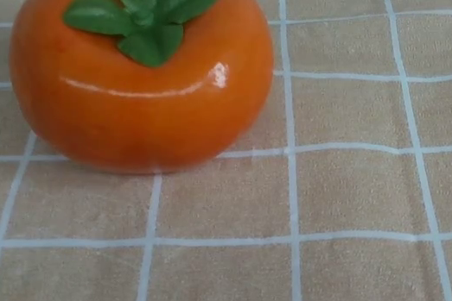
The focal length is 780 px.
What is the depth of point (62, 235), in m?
0.27
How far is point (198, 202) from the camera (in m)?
0.28
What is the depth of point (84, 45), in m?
0.25
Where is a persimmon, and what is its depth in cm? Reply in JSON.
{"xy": [138, 75], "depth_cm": 24.8}
